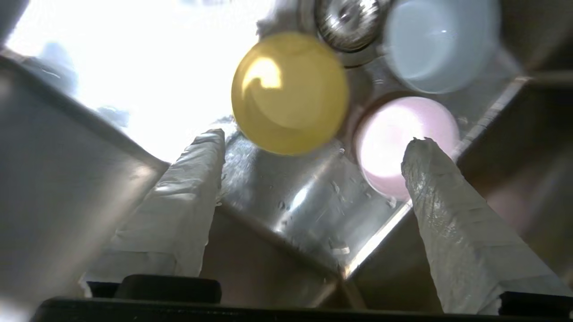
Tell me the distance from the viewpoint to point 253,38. 344 millimetres.
